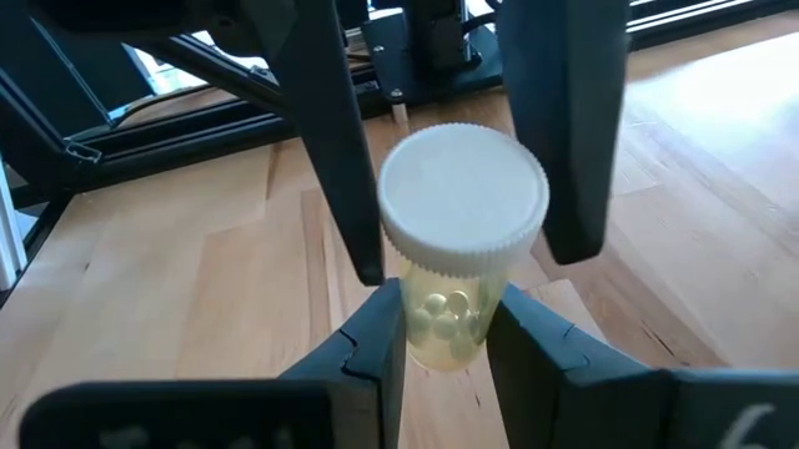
Give me the width of the white cap at x=462, y=198, please. 2.5 cm
